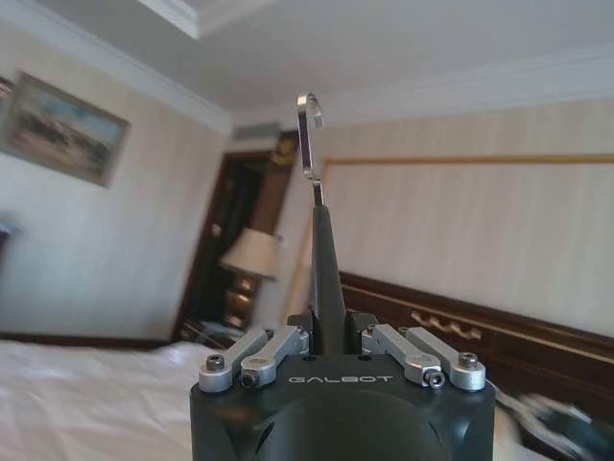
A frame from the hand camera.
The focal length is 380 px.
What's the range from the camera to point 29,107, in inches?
The depth is 111.0in.
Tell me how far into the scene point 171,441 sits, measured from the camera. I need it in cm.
About 102.3cm.
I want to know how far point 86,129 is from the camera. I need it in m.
Around 3.104m.
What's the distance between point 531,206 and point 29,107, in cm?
Around 344.8cm.
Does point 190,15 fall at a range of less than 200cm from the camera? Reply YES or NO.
NO
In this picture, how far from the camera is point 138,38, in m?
Approximately 2.866m.
